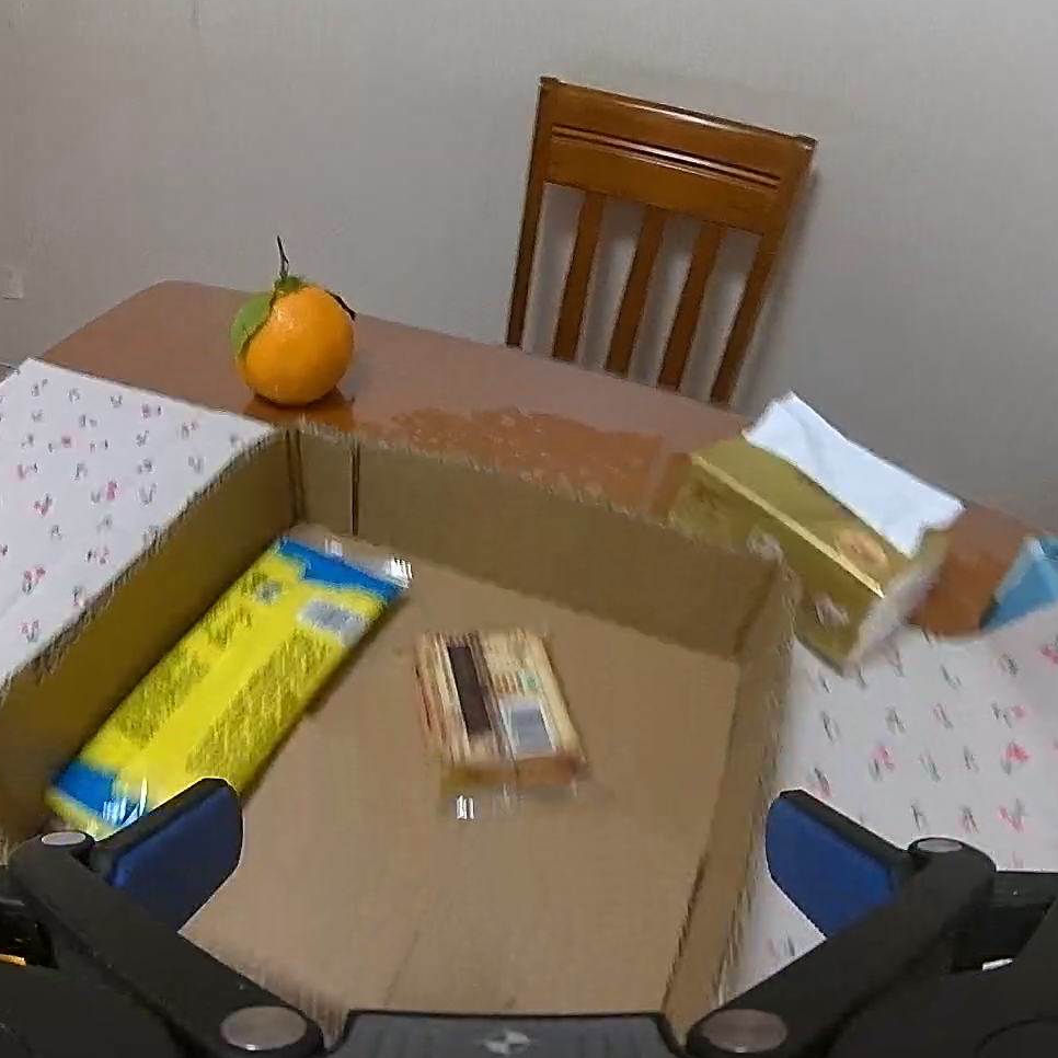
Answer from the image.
Q: Up or down in the image: which way must the brown biscuit pack move to reach the orange fruit located at <295, 356>?
A: down
B: up
A: B: up
Q: In the photo, does the orange fruit located at <295, 356> lie right or left of the gold tissue box located at <819, 552>?
A: right
B: left
A: B: left
Q: which way does the orange fruit located at <295, 356> move in the image to get to the gold tissue box located at <819, 552>, up or down?
A: up
B: down
A: B: down
